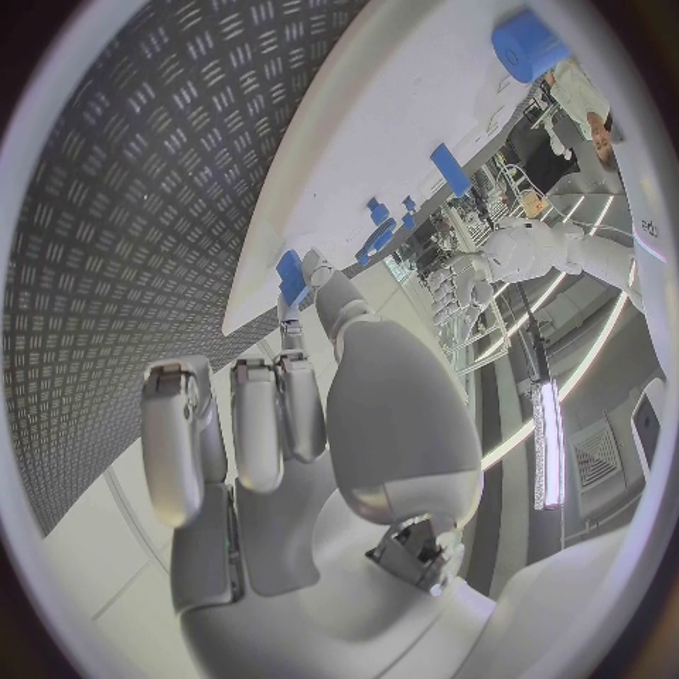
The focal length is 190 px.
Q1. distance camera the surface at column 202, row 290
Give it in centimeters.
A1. 9.8cm.

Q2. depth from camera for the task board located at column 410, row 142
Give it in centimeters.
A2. 7.5cm.

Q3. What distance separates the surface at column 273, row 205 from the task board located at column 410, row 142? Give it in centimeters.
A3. 7.6cm.

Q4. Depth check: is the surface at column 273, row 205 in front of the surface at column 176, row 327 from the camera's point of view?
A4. Yes.

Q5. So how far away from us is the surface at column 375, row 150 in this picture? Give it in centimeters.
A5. 7.0cm.

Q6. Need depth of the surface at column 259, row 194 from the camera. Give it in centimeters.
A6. 7.6cm.

